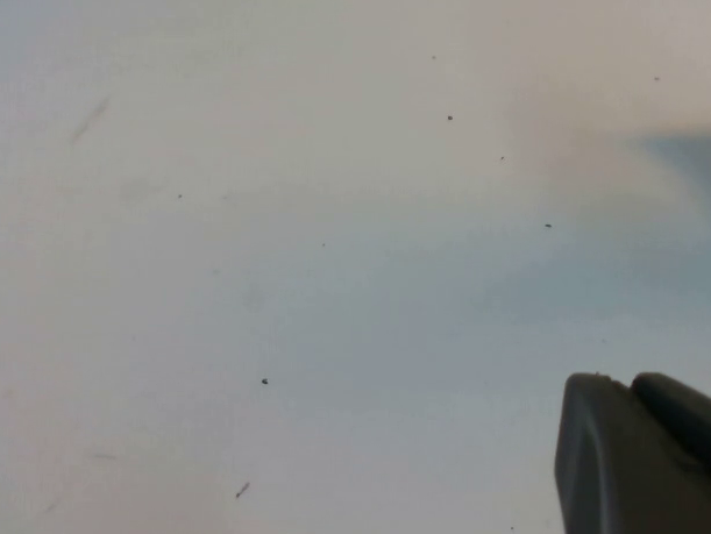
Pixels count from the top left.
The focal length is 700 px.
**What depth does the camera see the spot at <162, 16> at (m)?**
It's 0.571 m away.

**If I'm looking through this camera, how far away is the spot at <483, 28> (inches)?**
The camera is 20.2 in from the spot at <483, 28>.

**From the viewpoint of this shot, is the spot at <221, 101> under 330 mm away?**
no

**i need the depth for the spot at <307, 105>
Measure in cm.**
Roughly 45.1 cm.

